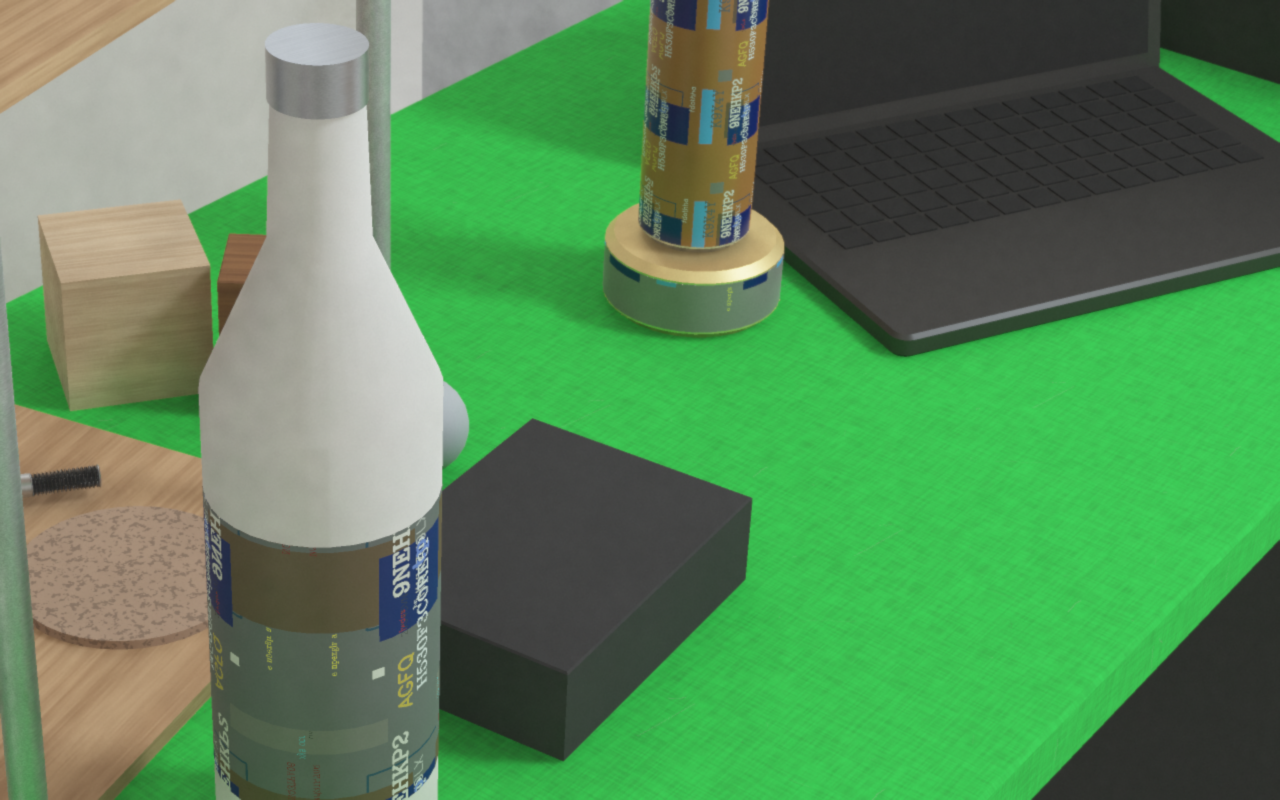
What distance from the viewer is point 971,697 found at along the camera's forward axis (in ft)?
3.31

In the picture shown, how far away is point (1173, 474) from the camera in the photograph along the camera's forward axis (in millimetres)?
1151

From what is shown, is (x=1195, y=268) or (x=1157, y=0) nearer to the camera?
(x=1195, y=268)

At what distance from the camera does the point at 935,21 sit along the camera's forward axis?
141.6 centimetres

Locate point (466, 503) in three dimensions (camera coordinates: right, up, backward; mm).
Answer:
(-68, -40, -1030)

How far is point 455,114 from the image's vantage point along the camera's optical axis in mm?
1424

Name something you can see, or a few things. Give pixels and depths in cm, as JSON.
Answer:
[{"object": "can", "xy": [692, 280], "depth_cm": 121.2}, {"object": "laptop", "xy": [999, 164], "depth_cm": 137.6}]

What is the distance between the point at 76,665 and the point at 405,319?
257mm

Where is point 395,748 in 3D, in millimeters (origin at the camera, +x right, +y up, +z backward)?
(-80, -114, -863)

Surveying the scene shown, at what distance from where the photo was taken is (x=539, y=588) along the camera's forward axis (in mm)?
984

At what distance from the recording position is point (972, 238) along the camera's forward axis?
1305 mm

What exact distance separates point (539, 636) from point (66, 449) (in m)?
0.26

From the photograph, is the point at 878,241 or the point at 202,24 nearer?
the point at 878,241

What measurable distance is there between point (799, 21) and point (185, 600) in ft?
1.71

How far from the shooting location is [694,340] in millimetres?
1229

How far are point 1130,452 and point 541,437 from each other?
27.3cm

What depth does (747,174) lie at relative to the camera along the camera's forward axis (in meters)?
1.22

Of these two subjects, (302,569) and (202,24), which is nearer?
(302,569)
